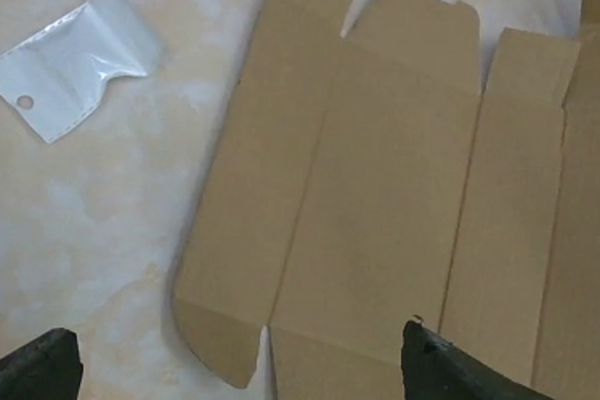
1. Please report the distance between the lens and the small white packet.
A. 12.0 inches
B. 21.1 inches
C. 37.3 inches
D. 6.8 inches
A
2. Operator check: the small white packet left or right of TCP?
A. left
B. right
A
